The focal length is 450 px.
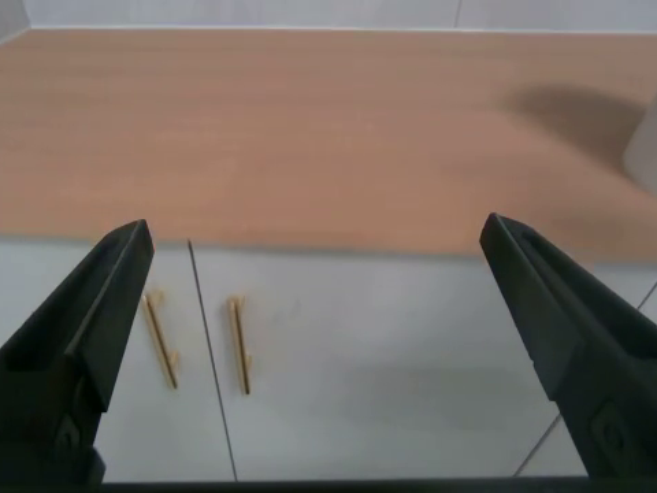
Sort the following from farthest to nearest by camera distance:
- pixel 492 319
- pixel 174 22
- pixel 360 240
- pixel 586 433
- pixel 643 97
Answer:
1. pixel 174 22
2. pixel 643 97
3. pixel 492 319
4. pixel 360 240
5. pixel 586 433

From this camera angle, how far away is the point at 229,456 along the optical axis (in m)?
0.660

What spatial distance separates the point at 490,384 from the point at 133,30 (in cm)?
81.8

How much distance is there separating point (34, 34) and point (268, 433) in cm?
80.4

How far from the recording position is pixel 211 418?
0.568 metres

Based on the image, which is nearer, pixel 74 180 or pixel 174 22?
pixel 74 180

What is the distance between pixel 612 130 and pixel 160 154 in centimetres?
48.2

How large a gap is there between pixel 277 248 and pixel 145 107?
29.4 centimetres

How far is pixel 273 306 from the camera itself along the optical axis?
404 millimetres

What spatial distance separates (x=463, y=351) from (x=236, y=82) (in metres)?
0.437

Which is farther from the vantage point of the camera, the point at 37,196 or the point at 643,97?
the point at 643,97

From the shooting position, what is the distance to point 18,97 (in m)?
0.529

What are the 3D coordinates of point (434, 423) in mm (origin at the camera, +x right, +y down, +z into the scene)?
(131, 222, 565)

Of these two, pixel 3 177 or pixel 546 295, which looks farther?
pixel 3 177

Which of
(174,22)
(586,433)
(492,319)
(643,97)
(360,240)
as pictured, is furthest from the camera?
(174,22)

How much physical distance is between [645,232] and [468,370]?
0.205 m

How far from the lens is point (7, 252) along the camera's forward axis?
1.164 ft

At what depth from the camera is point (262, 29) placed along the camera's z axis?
2.649ft

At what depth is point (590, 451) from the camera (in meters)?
0.088

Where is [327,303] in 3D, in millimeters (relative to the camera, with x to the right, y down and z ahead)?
(-2, 51, 401)

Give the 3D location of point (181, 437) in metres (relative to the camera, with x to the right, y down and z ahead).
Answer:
(-0.211, 0.273, 0.611)

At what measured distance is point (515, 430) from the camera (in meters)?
0.573

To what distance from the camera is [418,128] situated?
19.52 inches
